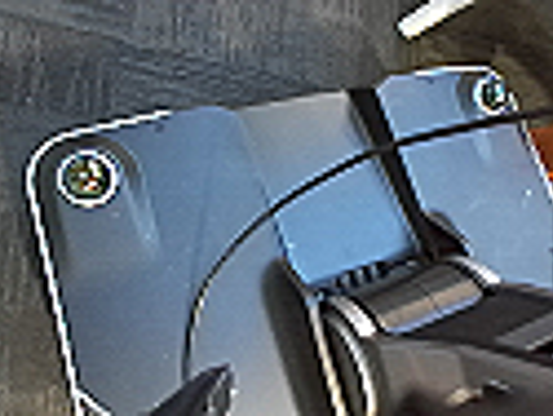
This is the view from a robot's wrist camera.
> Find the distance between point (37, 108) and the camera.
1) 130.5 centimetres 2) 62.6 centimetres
2)
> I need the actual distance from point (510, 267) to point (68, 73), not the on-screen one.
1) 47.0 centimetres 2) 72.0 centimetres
2)
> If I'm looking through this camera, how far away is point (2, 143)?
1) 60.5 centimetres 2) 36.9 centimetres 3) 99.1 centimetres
1)
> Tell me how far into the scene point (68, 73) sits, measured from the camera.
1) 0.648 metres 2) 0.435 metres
1)
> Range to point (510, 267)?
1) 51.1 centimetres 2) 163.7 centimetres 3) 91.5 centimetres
1)
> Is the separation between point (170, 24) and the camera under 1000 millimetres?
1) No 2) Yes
2)
